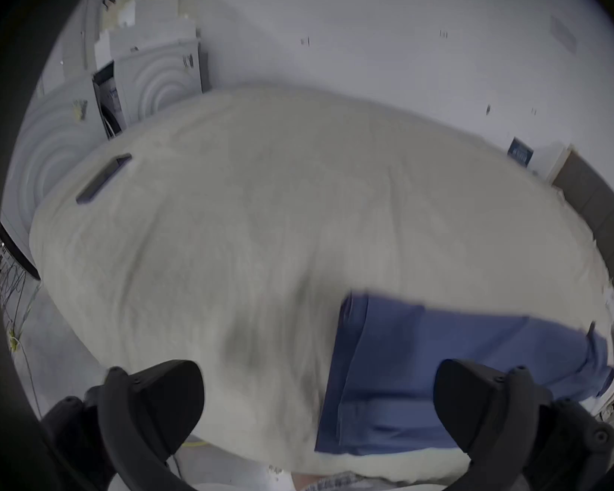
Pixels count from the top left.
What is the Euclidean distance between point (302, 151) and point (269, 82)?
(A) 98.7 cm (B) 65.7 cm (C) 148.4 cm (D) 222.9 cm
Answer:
(A) 98.7 cm
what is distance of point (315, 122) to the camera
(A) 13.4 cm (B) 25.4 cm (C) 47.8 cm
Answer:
(C) 47.8 cm
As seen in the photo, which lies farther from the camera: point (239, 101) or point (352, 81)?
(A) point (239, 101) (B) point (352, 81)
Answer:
(B) point (352, 81)
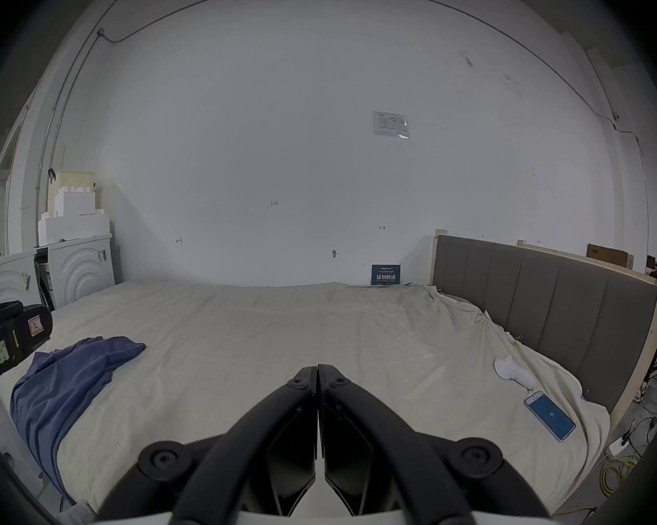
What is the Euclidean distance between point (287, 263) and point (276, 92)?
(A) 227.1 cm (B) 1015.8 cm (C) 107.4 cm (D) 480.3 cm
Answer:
(C) 107.4 cm
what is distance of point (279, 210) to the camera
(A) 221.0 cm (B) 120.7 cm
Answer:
(B) 120.7 cm
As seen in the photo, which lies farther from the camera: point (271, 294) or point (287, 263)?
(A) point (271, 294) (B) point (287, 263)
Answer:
(B) point (287, 263)
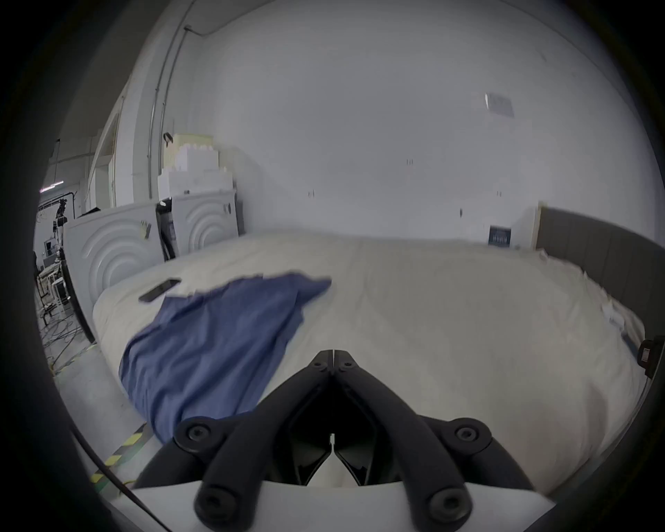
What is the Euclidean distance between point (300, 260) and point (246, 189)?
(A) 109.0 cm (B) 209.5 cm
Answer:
(A) 109.0 cm
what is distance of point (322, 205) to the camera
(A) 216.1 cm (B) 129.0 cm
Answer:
(B) 129.0 cm
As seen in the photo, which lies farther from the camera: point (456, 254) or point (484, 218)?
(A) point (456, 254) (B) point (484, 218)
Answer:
(B) point (484, 218)
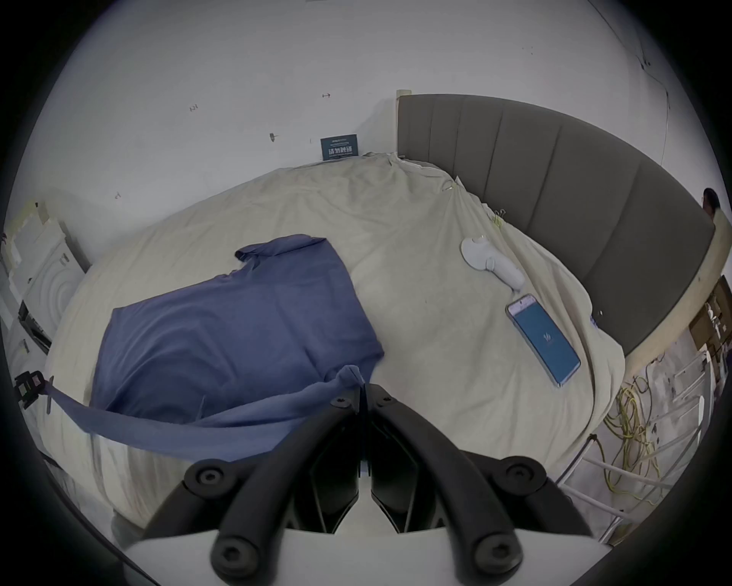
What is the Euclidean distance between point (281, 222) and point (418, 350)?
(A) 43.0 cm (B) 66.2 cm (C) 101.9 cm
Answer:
(A) 43.0 cm
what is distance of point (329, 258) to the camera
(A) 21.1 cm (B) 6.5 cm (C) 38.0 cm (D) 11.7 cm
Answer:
(C) 38.0 cm
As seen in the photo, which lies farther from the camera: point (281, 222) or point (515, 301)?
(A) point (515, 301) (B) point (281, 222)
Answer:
(B) point (281, 222)
